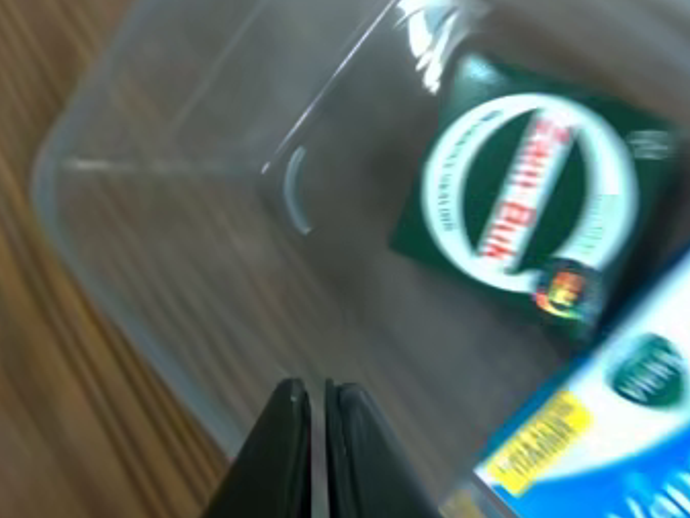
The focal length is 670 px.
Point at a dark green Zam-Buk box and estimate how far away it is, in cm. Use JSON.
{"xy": [551, 158], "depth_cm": 18.6}
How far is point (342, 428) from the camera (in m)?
0.075
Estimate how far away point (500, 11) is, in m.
0.224
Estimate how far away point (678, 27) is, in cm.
20.5
